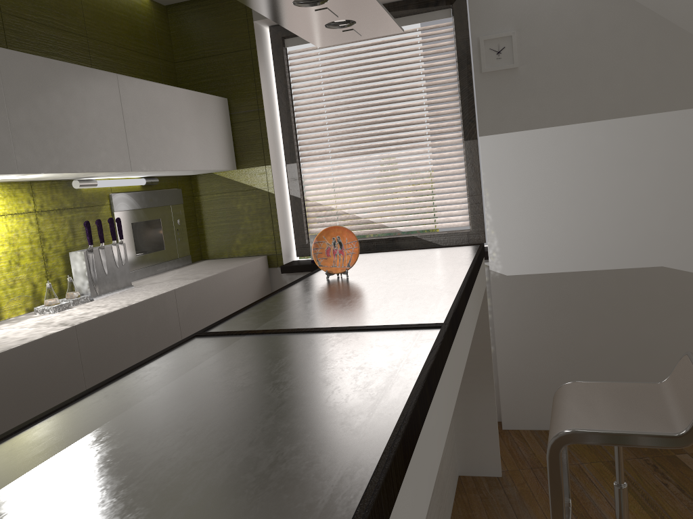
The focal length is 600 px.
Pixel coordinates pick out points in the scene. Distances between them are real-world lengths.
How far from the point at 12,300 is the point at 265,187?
1635 millimetres

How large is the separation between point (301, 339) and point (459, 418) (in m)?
1.74

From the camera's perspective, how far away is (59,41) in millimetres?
2787

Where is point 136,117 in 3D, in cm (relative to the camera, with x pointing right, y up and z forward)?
(-96, 65, 275)

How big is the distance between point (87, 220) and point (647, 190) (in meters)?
2.69

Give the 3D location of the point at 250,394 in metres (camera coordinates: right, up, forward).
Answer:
(-0.17, -0.24, 1.05)

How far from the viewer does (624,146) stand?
3.01 metres

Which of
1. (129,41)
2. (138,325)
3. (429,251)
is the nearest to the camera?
(138,325)

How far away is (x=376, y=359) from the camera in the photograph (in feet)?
3.84

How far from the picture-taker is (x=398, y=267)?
2.32 m

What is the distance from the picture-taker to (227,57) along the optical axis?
362 cm

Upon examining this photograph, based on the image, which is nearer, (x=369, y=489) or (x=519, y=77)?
(x=369, y=489)

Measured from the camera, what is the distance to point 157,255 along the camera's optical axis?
11.1 ft

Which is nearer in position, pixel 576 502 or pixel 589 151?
pixel 576 502

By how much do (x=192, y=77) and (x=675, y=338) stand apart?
3.11 metres

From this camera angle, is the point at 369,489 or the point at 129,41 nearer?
the point at 369,489

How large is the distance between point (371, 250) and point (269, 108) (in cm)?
108

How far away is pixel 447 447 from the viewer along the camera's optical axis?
2651 millimetres

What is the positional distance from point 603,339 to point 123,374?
8.72 ft

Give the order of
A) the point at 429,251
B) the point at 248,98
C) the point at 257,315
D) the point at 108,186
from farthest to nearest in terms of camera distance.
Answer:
1. the point at 248,98
2. the point at 108,186
3. the point at 429,251
4. the point at 257,315

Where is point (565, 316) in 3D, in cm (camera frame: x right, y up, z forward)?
(117, -31, 321)

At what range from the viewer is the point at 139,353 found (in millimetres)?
2453

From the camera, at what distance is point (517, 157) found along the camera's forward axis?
10.3 feet
